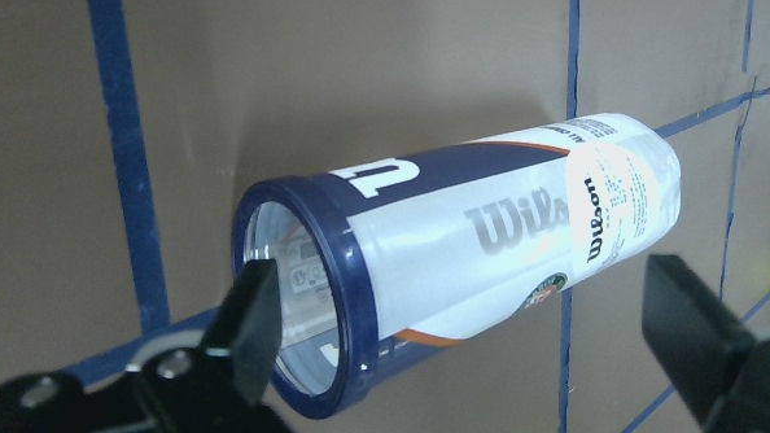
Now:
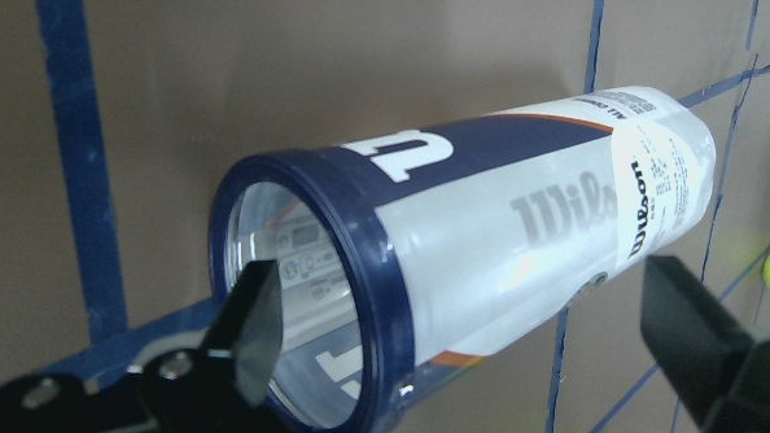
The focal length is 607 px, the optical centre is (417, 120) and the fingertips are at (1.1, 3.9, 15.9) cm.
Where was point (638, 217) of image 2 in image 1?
[592, 225]
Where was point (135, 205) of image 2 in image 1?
[174, 224]
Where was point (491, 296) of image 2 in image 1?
[446, 288]
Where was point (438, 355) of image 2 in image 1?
[400, 332]
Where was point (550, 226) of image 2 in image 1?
[501, 232]
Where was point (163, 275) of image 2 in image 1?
[197, 280]
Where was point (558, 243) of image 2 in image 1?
[509, 246]
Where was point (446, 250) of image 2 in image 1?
[406, 252]
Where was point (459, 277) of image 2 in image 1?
[417, 273]
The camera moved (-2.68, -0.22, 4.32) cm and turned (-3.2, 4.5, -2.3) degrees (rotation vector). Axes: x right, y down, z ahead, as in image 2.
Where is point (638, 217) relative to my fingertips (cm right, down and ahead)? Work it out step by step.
Match in image 1: (592, 225)
Lens distortion: small
Corrected for the turn = (592, 225) rotated by (3.2, -4.5, 2.3) degrees = (537, 195)
Parallax in x = 537 - 638 = -101 px
Pixels from centre = 537 - 417 = 120 px
Depth = (focal length * move right - pixels from centre * move ahead) / parallax = (607 * (-2.68) - 120 * 4.32) / (-101) = (-1626.76 - 518.4) / (-101) = -2145.16 / (-101) = 21.2 cm
Right of the camera = (x - centre x) * depth / focal length = (638 - 417) * 21.2 / 607 = 7.7 cm
Down from the camera = (y - centre y) * depth / focal length = (217 - 120) * 21.2 / 607 = 3.4 cm
From the fingertips = (right, down, depth) - fingertips = (7.7, 3.4, 21.2) - (1.1, 3.9, 15.9) = (6.6, -0.5, 5.3) cm
Between the fingers? no
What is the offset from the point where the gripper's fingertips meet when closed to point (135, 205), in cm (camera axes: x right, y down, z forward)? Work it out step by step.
Match in image 1: (174, 224)
Lens distortion: small
Corrected for the turn = (174, 224) rotated by (3.2, -4.5, 2.3) degrees = (115, 181)
Parallax in y = 181 - 205 = -24 px
Pixels from centre = 181 - 120 = 61 px
Depth = (focal length * move down - pixels from centre * move ahead) / parallax = (607 * (-0.22) - 61 * 4.32) / (-24) = (-133.54 - 263.52) / (-24) = -397.06 / (-24) = 16.5 cm
Right of the camera = (x - centre x) * depth / focal length = (135 - 417) * 16.5 / 607 = -7.7 cm
Down from the camera = (y - centre y) * depth / focal length = (205 - 120) * 16.5 / 607 = 2.3 cm
From the fingertips = (right, down, depth) - fingertips = (-7.7, 2.3, 16.5) - (1.1, 3.9, 15.9) = (-8.8, -1.6, 0.6) cm
Between the fingers? no
